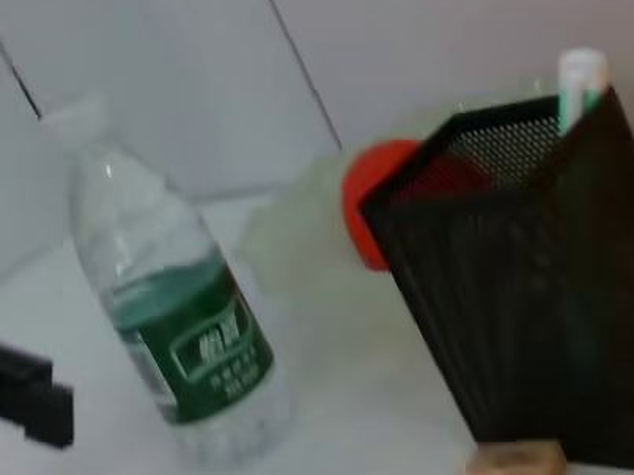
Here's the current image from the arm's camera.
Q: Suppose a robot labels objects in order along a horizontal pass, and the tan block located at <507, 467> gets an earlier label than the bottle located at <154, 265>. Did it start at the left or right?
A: right
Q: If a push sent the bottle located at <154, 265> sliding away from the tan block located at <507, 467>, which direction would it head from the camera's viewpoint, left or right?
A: left
